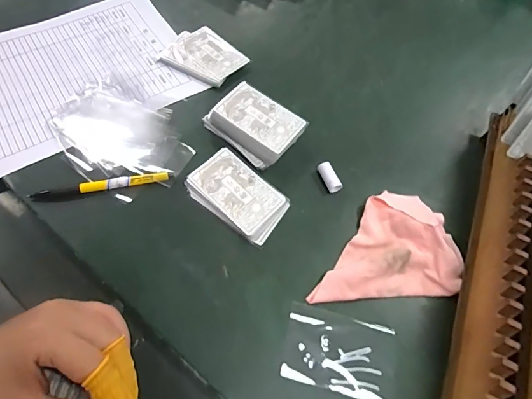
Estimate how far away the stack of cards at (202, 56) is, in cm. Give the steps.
Edges: (177, 35), (229, 75)
Actual span ≈ 8.3 cm
Span in pixels = √((229 − 177)² + (75 − 35)²) = 66 px
Focal length ≈ 380 px
Distance = focal length × actual span ÷ span in pixels = 380 × 8.3 ÷ 66 = 47.8 cm
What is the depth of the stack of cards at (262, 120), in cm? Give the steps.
Edges: (223, 97), (288, 149)
Actual span ≈ 9.0 cm
Span in pixels = √((288 − 223)² + (149 − 97)²) = 83 px
Distance = focal length × actual span ÷ span in pixels = 380 × 9.0 ÷ 83 = 41.2 cm
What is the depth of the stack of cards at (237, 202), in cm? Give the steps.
Edges: (200, 165), (277, 224)
Actual span ≈ 9.6 cm
Span in pixels = √((277 − 200)² + (224 − 165)²) = 97 px
Distance = focal length × actual span ÷ span in pixels = 380 × 9.6 ÷ 97 = 37.6 cm
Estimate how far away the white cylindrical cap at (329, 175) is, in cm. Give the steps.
Edges: (320, 163), (337, 191)
Actual span ≈ 3.4 cm
Span in pixels = √((337 − 320)² + (191 − 163)²) = 33 px
Distance = focal length × actual span ÷ span in pixels = 380 × 3.4 ÷ 33 = 39.2 cm
